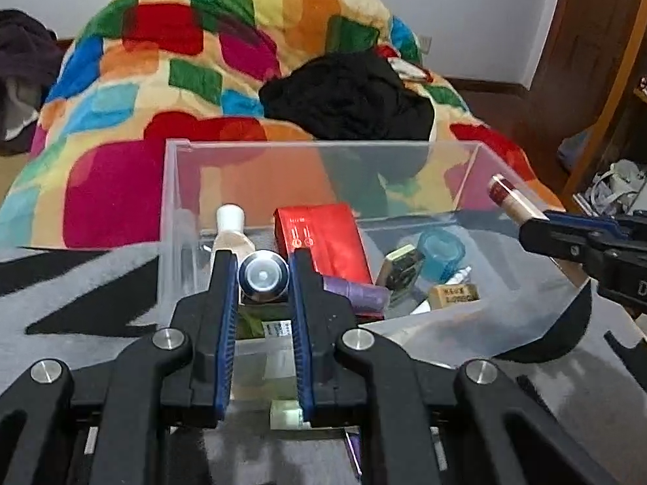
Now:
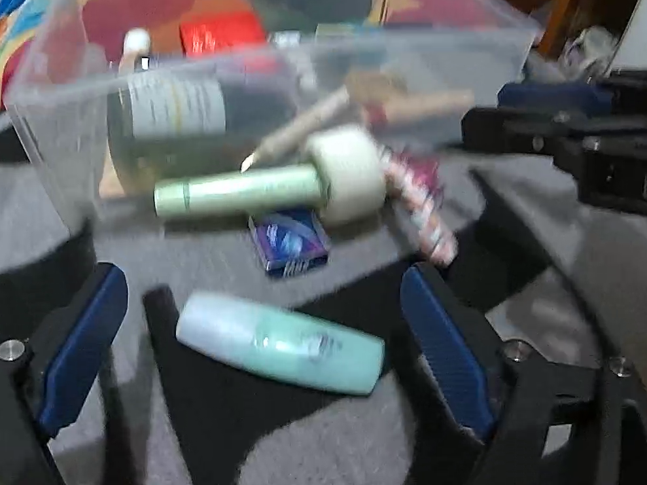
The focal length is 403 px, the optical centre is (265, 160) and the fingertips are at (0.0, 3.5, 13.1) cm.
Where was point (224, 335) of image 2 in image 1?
out of view
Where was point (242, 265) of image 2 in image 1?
[337, 468]
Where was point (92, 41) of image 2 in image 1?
[185, 204]
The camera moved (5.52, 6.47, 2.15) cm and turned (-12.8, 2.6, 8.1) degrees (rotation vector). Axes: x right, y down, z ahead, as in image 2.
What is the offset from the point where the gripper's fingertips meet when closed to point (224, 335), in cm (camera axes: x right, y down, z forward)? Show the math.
Match in image 1: out of view, so can't triangulate
Depth: about 12.6 cm
Right of the camera: about -1.4 cm
Down from the camera: about 5.9 cm
From the fingertips = (right, down, depth) - fingertips = (-1.4, 5.9, 12.6) - (0.0, 3.5, 13.1) = (-1.4, 2.4, -0.5) cm
If I closed now, would that point be between the fingertips? no
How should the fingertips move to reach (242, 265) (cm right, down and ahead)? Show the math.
Match in image 1: (337, 468)
Lens distortion: too large to triangulate
Depth: about 16.3 cm
Right of the camera = (x - centre x) * depth / focal length = (242 - 265) * 16.3 / 403 = -0.9 cm
Down from the camera = (y - centre y) * depth / focal length = (265 - 160) * 16.3 / 403 = 4.2 cm
From the fingertips = (right, down, depth) - fingertips = (-0.9, 4.2, 16.3) - (0.0, 3.5, 13.1) = (-0.9, 0.7, 3.2) cm
If I closed now, would that point be between the fingertips? no
